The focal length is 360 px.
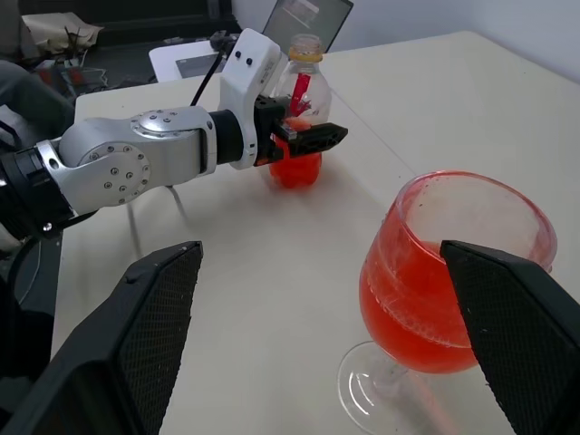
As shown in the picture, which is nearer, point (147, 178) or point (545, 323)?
point (545, 323)

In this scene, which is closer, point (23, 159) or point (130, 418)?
point (130, 418)

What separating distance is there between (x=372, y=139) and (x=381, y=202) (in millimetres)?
133

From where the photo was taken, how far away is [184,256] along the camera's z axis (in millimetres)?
93

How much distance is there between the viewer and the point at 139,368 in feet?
0.21

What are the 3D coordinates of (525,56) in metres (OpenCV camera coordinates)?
(0.483, -0.320, 0.703)

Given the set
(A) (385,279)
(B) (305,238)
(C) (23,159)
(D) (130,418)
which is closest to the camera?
(D) (130,418)

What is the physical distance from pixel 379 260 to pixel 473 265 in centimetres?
8.3

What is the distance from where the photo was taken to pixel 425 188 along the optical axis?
17.7cm

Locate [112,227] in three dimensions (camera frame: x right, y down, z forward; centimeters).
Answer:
(-18.0, 1.1, 37.5)

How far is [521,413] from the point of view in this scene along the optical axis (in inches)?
2.77

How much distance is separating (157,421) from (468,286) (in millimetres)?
79

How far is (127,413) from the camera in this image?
6.2cm

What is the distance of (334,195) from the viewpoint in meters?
0.41

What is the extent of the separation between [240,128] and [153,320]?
0.29m

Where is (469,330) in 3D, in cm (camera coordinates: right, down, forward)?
(4.8, 2.9, 9.1)

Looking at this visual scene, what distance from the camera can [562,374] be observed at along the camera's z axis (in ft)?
0.20

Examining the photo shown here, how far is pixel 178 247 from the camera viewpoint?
3.82 inches

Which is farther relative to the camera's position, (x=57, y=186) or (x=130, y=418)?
(x=57, y=186)

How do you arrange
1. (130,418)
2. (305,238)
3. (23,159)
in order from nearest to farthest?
1. (130,418)
2. (23,159)
3. (305,238)

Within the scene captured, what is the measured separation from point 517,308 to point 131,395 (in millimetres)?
76

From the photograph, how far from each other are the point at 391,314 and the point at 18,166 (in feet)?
0.91

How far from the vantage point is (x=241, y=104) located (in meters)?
0.32
